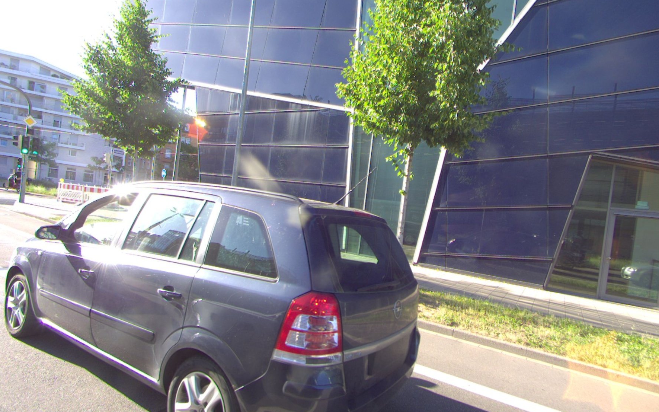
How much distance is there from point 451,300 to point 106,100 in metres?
10.7

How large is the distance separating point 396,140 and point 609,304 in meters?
6.73

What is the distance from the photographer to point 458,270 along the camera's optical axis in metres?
10.8

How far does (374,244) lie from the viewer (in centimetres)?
234

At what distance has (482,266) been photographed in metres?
10.5

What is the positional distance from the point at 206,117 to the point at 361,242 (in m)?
17.0

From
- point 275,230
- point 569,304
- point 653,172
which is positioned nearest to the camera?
point 275,230

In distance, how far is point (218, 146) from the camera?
1698 cm

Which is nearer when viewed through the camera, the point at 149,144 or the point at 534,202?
the point at 534,202

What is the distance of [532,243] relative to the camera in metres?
9.83

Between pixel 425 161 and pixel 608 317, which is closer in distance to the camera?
pixel 608 317

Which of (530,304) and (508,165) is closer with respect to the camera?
(530,304)

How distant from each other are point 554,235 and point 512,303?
120 inches

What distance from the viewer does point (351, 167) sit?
1306cm

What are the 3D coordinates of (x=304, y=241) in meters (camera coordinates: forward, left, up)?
(1.99, 0.13, -0.19)

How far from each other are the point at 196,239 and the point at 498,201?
9.69m

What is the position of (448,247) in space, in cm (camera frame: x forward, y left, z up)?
(1103, -363, -121)

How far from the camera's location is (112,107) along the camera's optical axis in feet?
36.5

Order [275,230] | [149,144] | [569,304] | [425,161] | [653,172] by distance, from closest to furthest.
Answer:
1. [275,230]
2. [569,304]
3. [653,172]
4. [425,161]
5. [149,144]

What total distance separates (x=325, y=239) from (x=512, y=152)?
991 cm

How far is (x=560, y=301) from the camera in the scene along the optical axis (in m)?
8.43

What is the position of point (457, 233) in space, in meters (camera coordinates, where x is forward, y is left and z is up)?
(10.92, -3.87, -0.81)

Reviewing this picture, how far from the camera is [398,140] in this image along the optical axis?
6511 millimetres
